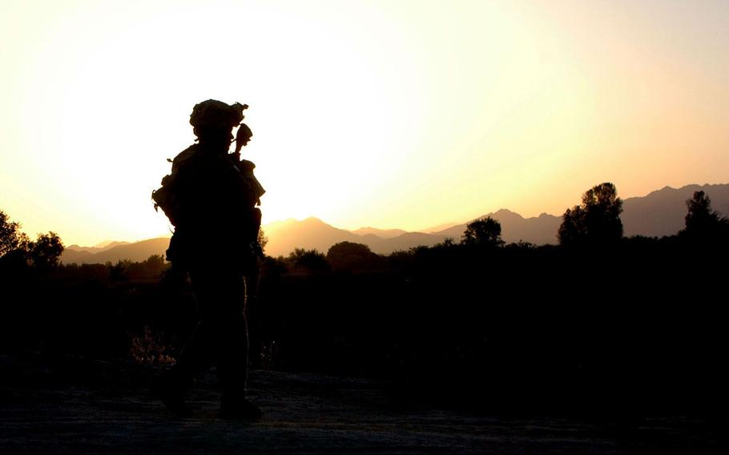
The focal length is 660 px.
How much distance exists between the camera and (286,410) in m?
5.01

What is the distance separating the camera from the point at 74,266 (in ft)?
252

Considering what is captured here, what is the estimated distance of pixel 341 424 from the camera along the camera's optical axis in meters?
4.14

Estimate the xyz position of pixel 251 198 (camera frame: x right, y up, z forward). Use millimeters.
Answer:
(-763, 197, 4457)

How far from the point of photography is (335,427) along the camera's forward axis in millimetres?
3814

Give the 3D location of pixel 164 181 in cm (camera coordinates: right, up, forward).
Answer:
(-136, 31, 450)

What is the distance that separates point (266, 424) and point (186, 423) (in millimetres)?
452

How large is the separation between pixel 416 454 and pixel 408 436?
65 cm

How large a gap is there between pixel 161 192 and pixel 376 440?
229 cm

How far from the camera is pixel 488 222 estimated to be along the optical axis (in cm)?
6731

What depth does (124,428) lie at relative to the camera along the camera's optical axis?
3252 millimetres

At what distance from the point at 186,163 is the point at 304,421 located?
185 centimetres

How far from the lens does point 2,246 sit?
61.0m

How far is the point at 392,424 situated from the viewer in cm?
435

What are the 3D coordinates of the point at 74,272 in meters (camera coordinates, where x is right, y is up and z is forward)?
(-28.91, -4.52, 66.12)

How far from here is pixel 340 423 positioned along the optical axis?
423 centimetres
